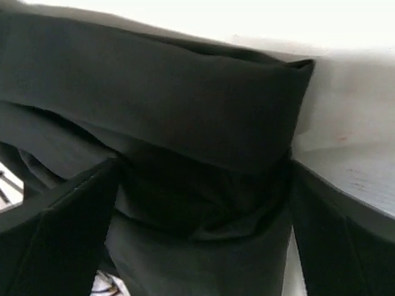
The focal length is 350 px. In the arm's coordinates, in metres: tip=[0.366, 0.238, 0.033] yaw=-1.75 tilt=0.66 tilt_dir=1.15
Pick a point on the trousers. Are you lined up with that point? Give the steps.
Trousers: pixel (200, 201)
Going straight down, the gripper lands at: (202, 164)
Gap right in the image ≈ 0.012 m
Gap up in the image ≈ 0.000 m
Image right, in the arm's axes = (cos(yaw), sin(yaw)) = (cos(-1.75), sin(-1.75)) = (-0.178, -0.984)
Image up, in the arm's axes = (-sin(yaw), cos(yaw)) = (0.984, -0.178)
Move = gap right × image right + gap up × image up = 0.012 × (-0.178, -0.984) + 0.000 × (0.984, -0.178) = (-0.002, -0.012) m
New position = tip + move = (0.366, 0.238) + (-0.002, -0.012) = (0.364, 0.226) m
Distance to move = √((-0.002)² + (-0.012)²) = 0.012 m
Lined up (within 0.02 m)? 0.012 < 0.02, so yes
